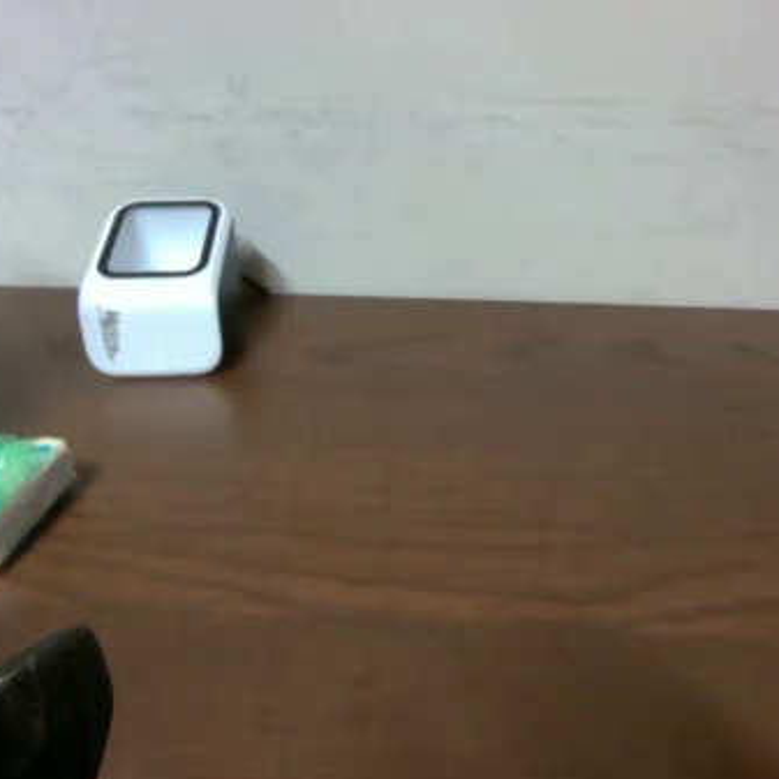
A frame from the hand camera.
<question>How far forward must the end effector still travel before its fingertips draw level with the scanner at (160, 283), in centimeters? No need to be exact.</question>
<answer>39 centimeters</answer>
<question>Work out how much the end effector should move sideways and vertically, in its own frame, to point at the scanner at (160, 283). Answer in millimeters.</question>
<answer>left: 201 millimeters; down: 49 millimeters</answer>
